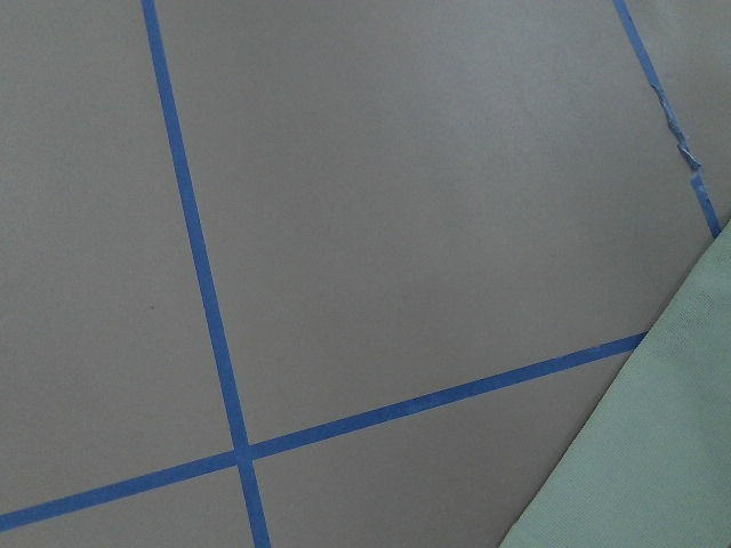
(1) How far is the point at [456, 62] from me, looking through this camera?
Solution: ~44.0 cm.
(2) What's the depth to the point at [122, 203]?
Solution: ~38.5 cm.
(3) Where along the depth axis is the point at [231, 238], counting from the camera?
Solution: ~38.7 cm.
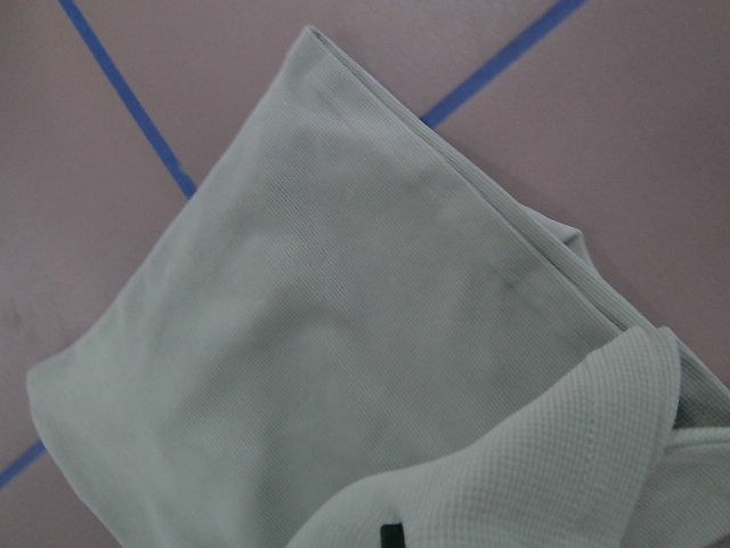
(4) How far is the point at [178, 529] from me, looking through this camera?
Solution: ~33.4 cm.
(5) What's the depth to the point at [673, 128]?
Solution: ~25.9 cm.
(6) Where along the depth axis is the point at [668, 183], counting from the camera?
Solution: ~25.9 cm.
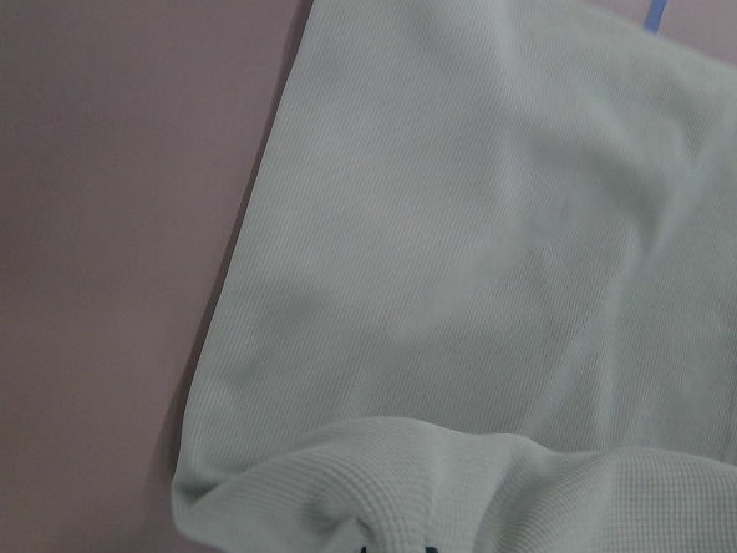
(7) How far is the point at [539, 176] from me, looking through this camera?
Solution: ~32.4 cm.
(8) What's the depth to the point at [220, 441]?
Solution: ~26.6 cm.
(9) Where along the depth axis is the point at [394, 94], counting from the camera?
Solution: ~30.2 cm.
